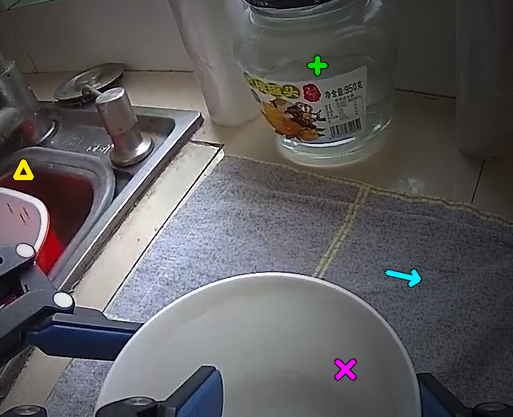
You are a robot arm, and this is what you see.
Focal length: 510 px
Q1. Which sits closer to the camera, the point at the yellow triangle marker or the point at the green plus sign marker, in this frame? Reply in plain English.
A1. Looks like the point at the green plus sign marker.

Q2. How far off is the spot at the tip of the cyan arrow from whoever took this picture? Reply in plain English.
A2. It's roughly 285 millimetres from the lens.

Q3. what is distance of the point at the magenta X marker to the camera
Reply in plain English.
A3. That's 151 millimetres.

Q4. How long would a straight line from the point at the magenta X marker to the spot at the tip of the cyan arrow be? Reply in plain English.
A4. I get 150 millimetres.

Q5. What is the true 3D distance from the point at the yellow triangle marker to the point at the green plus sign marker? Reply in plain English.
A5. 353 millimetres or so.

